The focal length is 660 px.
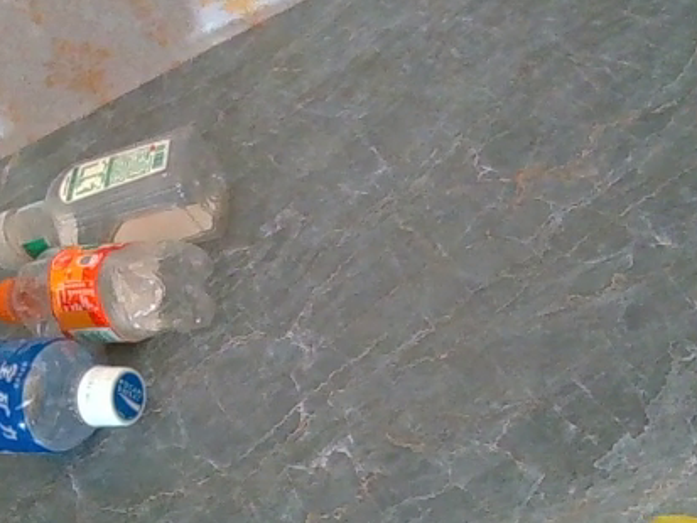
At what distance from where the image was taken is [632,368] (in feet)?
0.967

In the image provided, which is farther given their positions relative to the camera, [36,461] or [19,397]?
[36,461]

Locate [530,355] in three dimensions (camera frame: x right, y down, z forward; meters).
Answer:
(0.085, 0.044, 0.313)

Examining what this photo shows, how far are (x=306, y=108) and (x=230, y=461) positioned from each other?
0.820ft

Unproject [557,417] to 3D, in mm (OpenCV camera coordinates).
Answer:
(92, 69, 292)

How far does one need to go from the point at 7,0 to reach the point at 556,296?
43.6 centimetres

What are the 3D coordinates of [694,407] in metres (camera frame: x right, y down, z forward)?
(0.143, 0.061, 0.278)

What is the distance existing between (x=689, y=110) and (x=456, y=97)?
0.427ft

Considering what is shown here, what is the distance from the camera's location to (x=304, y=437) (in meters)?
0.323

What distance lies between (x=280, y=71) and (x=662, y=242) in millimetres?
296

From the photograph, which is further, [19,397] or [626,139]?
[626,139]

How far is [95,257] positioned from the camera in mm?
358

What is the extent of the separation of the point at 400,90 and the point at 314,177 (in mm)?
84

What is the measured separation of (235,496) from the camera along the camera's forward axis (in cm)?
31.6

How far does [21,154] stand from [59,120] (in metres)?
0.044

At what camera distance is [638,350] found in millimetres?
298

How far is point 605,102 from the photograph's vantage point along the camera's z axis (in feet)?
1.260

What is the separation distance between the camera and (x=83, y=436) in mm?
340

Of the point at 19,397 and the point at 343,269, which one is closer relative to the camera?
the point at 19,397

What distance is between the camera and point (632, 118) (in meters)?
0.371

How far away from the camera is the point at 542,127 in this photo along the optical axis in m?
0.388

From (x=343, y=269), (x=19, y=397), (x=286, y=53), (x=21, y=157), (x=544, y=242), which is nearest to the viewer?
(x=19, y=397)

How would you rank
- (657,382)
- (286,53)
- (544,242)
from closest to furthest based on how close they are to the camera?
(657,382)
(544,242)
(286,53)
